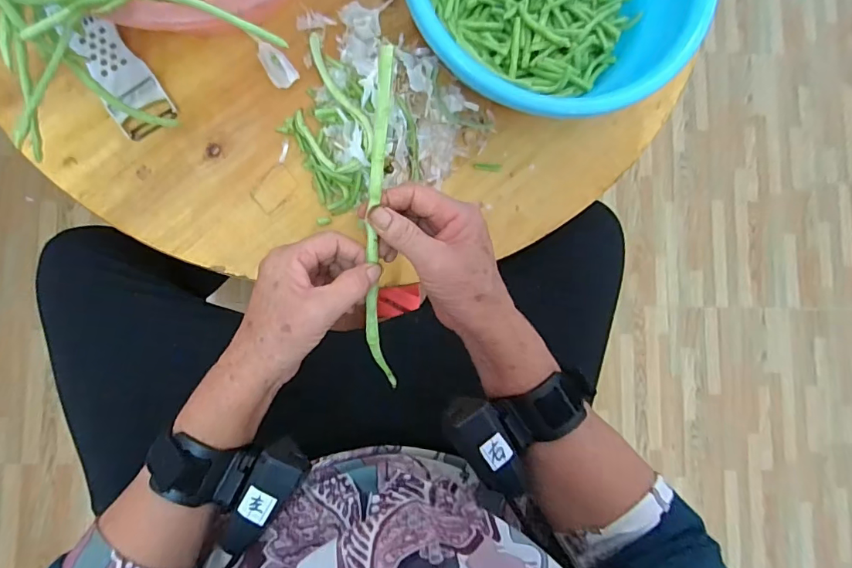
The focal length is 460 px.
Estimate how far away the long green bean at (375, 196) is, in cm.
32.6
